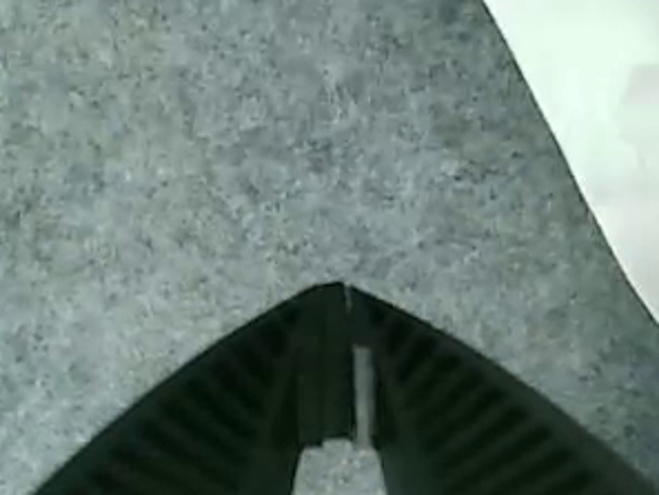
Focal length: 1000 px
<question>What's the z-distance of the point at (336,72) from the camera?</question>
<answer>18.2 cm</answer>
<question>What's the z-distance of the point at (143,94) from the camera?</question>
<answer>18.6 cm</answer>
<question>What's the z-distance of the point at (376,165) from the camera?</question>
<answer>19.2 cm</answer>
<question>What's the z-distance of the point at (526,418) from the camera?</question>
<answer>10.5 cm</answer>
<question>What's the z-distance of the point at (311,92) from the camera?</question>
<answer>18.4 cm</answer>
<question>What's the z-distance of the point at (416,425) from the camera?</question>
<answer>10.7 cm</answer>
